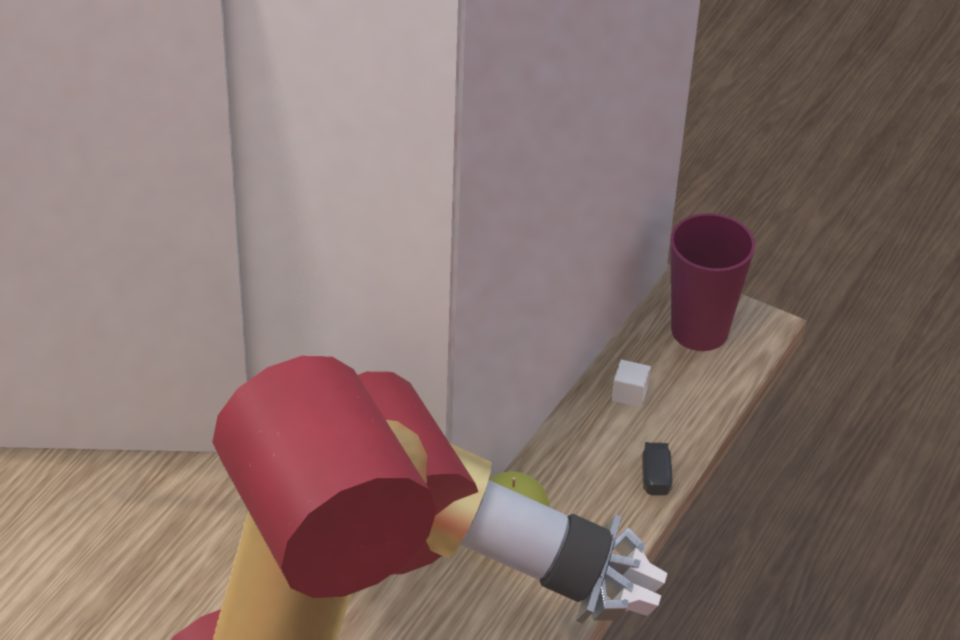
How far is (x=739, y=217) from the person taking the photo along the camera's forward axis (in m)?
3.52

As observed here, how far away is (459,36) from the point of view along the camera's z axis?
4.771 feet

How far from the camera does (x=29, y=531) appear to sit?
1821 millimetres

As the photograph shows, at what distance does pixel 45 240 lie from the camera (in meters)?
1.71

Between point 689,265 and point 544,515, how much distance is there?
37.3cm

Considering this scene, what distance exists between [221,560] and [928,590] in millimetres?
1456

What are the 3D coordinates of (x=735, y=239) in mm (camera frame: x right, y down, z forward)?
(234, -74, 1965)

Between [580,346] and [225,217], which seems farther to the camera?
[580,346]

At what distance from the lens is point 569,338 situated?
1.90 metres

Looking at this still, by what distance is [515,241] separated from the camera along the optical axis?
1689mm

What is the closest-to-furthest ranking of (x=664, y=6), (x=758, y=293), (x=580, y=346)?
1. (x=664, y=6)
2. (x=580, y=346)
3. (x=758, y=293)

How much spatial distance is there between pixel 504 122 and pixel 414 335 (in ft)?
0.65

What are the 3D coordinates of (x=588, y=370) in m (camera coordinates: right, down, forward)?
(0.100, 0.046, 1.975)

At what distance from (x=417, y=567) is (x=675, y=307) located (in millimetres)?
458

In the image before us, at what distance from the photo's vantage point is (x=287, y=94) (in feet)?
5.19

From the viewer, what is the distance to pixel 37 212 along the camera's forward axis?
1689mm

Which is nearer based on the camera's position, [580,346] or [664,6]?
[664,6]
